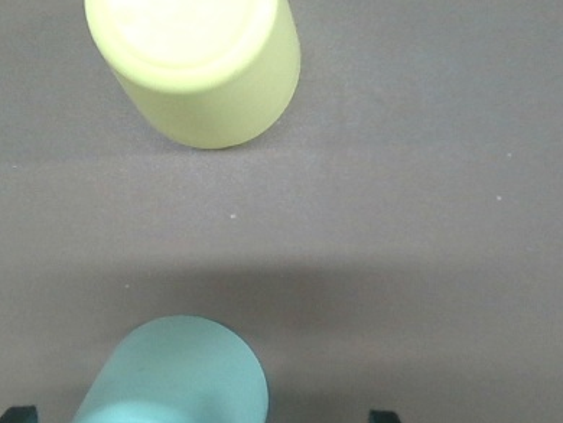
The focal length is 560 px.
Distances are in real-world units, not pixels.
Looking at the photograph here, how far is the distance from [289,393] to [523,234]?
12.1 cm

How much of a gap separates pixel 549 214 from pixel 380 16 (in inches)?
4.34

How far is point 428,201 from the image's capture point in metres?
0.243

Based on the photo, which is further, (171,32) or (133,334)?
(133,334)

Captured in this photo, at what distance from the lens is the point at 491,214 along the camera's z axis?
243 mm

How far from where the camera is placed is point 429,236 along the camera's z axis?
24.3 centimetres

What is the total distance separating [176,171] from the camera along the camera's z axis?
241 mm

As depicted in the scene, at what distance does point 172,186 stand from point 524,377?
173mm

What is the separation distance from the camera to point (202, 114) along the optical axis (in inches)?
7.36

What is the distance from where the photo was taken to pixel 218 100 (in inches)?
6.90

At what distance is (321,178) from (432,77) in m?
0.063

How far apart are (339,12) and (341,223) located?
0.090 m

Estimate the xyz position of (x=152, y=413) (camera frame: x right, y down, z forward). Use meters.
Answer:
(-0.037, 0.058, 0.157)

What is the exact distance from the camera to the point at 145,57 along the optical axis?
158 mm

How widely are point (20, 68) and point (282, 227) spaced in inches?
5.29

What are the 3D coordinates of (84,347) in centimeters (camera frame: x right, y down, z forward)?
(-8.8, 6.0, 24.2)

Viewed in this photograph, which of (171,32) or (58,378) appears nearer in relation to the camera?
(171,32)

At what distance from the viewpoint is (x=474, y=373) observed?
244 millimetres

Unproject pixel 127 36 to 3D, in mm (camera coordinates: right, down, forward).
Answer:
(-44, -50, 158)

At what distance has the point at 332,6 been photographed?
0.788 feet
